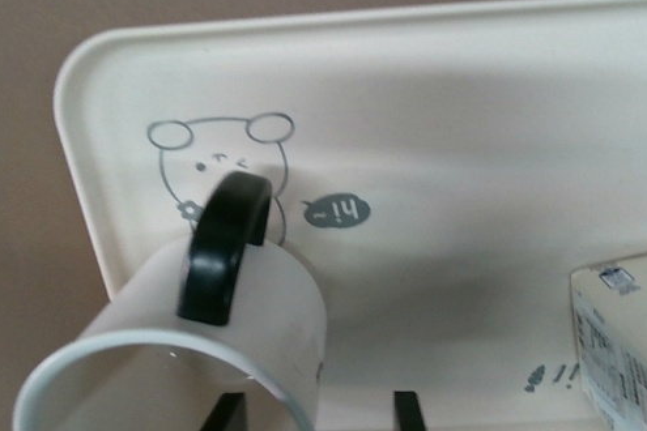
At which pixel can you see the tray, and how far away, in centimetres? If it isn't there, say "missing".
(479, 131), 20.5cm
